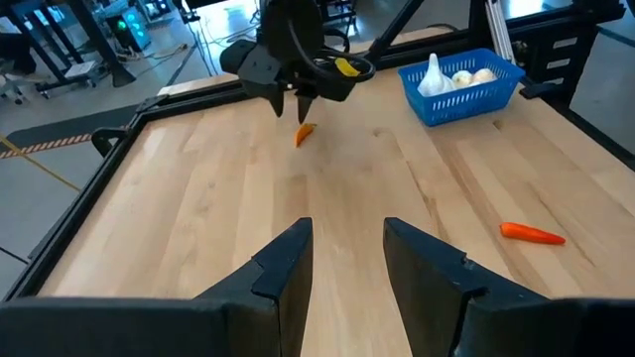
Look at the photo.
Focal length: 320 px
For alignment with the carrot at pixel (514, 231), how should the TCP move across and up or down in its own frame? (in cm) right 18.3 cm and down 10.0 cm
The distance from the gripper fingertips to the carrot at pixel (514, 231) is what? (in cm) 28.0 cm
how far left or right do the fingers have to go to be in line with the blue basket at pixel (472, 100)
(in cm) right 20.9 cm
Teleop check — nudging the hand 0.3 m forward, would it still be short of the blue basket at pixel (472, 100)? yes
